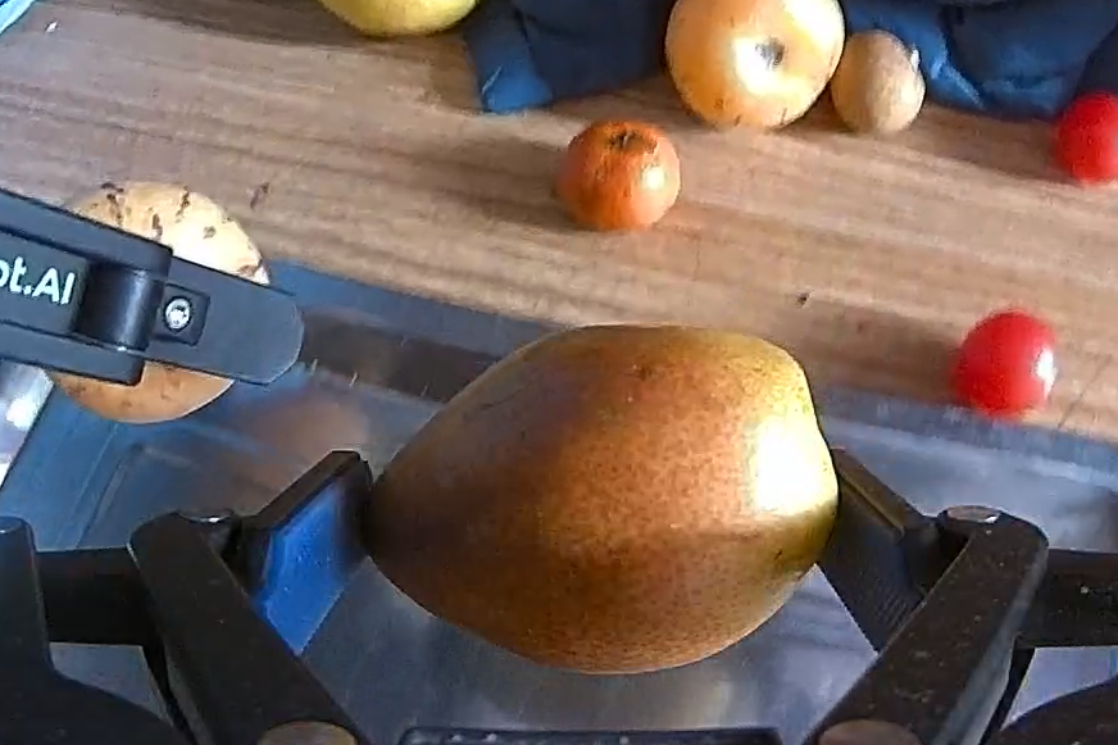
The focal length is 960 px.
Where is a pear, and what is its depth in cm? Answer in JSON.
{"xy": [617, 499], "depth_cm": 10.7}
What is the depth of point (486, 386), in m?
0.122
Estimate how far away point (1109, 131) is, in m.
0.241
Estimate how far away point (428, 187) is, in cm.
26.5
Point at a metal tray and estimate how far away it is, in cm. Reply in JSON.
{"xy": [4, 446], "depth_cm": 21.4}
